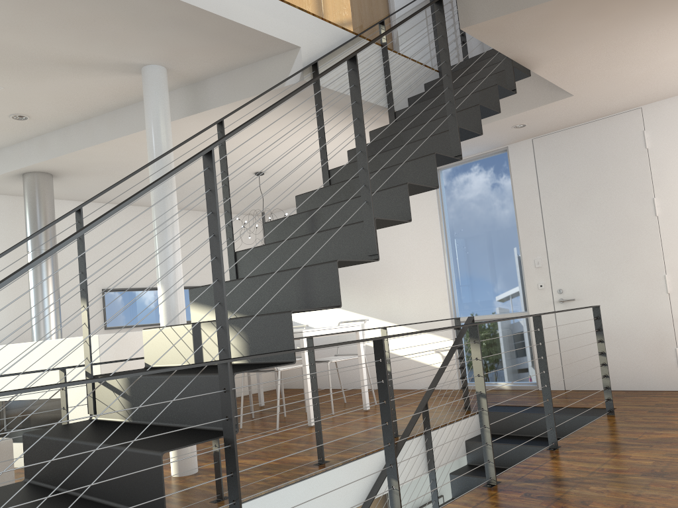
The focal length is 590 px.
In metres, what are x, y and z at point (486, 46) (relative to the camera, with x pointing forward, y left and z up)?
(5.44, -1.37, 2.07)

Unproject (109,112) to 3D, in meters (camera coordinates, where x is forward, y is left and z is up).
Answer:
(4.15, 1.62, 1.11)

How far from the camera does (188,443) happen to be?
157 cm

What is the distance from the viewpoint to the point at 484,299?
5539mm

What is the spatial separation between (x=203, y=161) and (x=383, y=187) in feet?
4.16

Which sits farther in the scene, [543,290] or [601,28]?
[543,290]

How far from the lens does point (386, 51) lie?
406 cm

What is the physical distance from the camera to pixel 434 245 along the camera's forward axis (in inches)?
230

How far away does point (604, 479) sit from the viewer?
2486mm

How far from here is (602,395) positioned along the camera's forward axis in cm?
455

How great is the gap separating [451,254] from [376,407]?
66.9 inches

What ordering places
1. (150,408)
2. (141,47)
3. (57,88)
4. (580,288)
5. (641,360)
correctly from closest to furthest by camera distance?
1. (150,408)
2. (141,47)
3. (57,88)
4. (641,360)
5. (580,288)

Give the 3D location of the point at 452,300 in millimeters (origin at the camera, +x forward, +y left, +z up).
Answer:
(5730, -1108, -306)

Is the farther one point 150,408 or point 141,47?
point 141,47

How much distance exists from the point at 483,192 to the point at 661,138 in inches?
61.1

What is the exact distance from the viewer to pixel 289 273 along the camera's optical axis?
2.23 metres

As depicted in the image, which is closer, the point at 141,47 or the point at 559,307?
the point at 141,47

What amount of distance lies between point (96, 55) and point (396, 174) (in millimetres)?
1882

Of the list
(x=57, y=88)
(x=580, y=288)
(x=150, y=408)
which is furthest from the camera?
(x=580, y=288)

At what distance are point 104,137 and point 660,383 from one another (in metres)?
4.51

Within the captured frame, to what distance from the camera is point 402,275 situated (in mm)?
6093

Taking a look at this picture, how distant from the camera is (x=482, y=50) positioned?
5433mm

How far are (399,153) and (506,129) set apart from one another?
2.11 m
